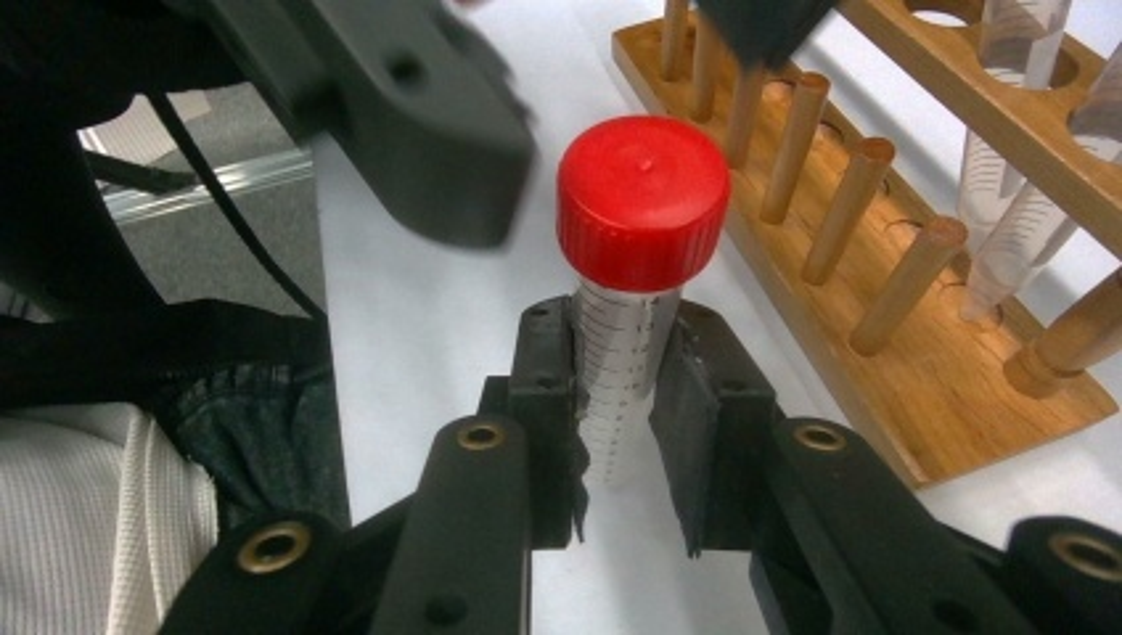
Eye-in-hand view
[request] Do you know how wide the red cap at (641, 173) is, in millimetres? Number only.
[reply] 16
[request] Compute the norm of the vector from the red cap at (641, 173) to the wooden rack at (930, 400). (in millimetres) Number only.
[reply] 162
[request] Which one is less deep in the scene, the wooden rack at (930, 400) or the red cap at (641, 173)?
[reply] red cap
